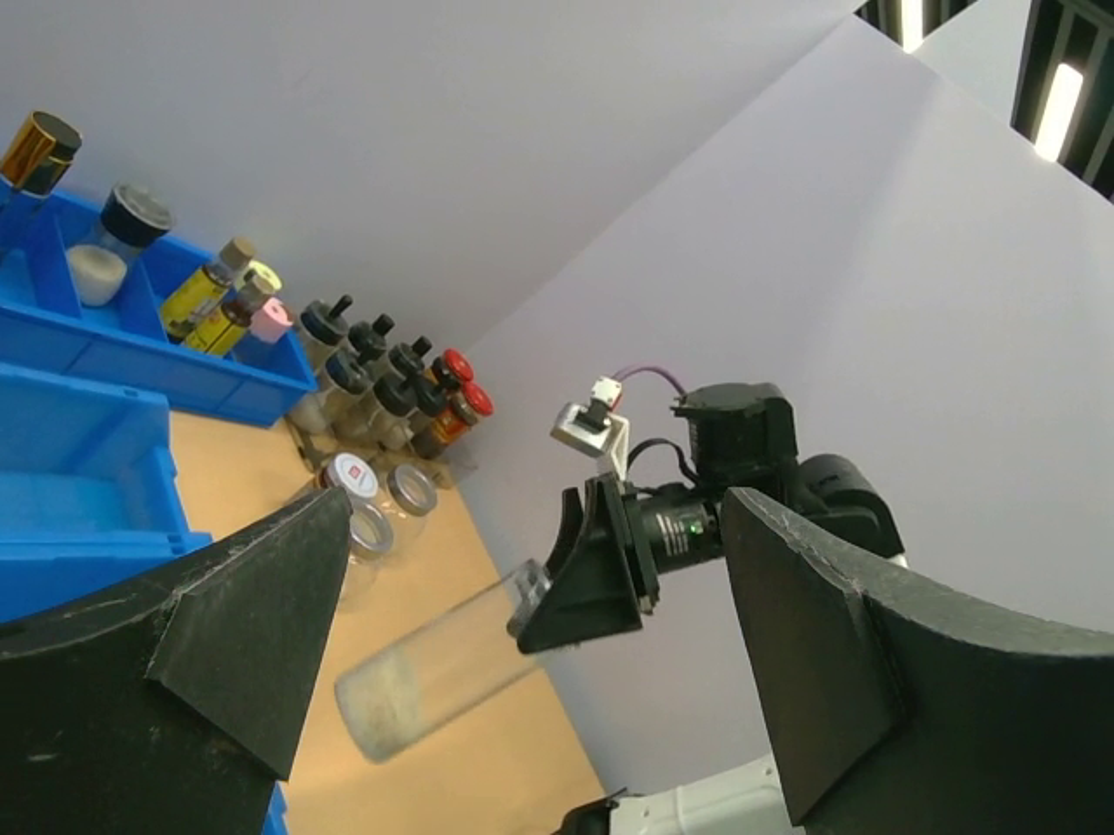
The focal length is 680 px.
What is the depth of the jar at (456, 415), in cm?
109.7
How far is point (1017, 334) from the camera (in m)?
0.81
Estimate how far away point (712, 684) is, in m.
0.89
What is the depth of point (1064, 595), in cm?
74.2
